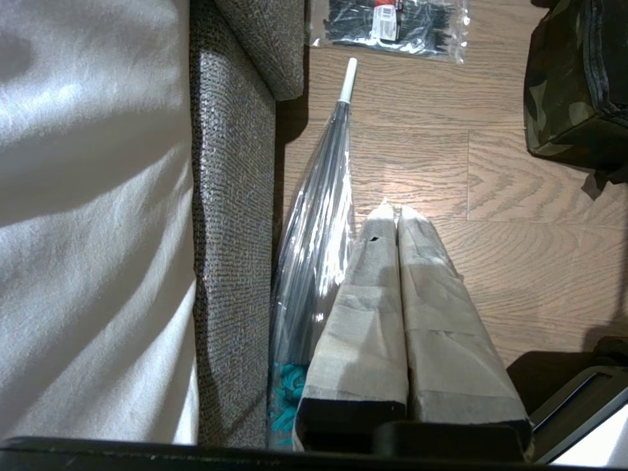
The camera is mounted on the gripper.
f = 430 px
**Question:** Which is nearer to the camera, would you say: pixel (434, 199) or pixel (108, 50)? Answer in a sentence.
**Answer:** Of pixel (434, 199) and pixel (108, 50), the one in front from the camera's view is pixel (108, 50).

**Question:** Please estimate how far pixel (165, 228) lies from pixel (356, 159). Tell me briefly.
**Answer:** The 3D distance between pixel (165, 228) and pixel (356, 159) comes to 397 mm.

**Question:** From where this photo was taken, how far away is pixel (299, 345)? Tell me briefly.
**Answer:** The image puts pixel (299, 345) at a depth of 539 mm.

**Question:** Of pixel (165, 228) and pixel (356, 159), which has the smaller depth? Answer in a sentence.
**Answer:** For pixel (165, 228) versus pixel (356, 159), closer to the camera is pixel (165, 228).

**Question:** How far into the scene is pixel (392, 114), counting from the camera? Tell me briefly.
**Answer:** The distance between the lens and pixel (392, 114) is 598 mm.

**Question:** From this vantage point, how far off is pixel (357, 148)? Answer in a sentence.
**Answer:** The distance between the camera and pixel (357, 148) comes out to 603 mm.

